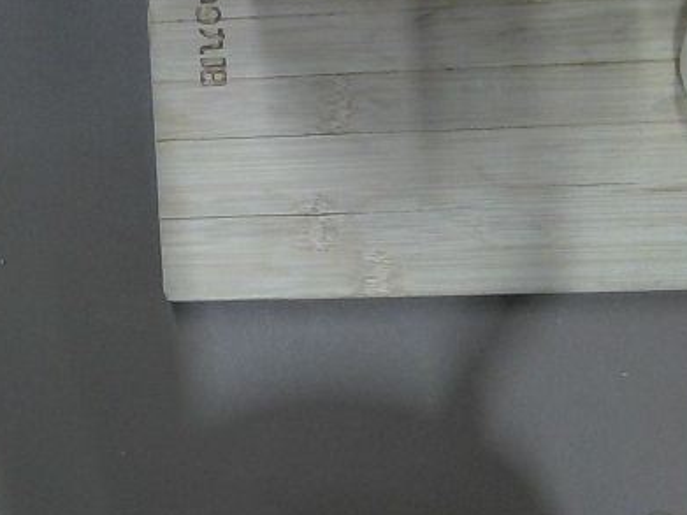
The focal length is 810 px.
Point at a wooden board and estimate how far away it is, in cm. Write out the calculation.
Location: (487, 134)
Endpoints: (151, 59), (673, 59)
Size in the image = 673 − 151 = 522 px
Physical size ≈ 19.3 cm
Depth = focal length × physical size / size in the image = 810 × 19.3 / 522 = 29.9 cm
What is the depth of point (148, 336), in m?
0.341
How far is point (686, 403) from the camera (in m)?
0.328
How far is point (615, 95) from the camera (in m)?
0.301
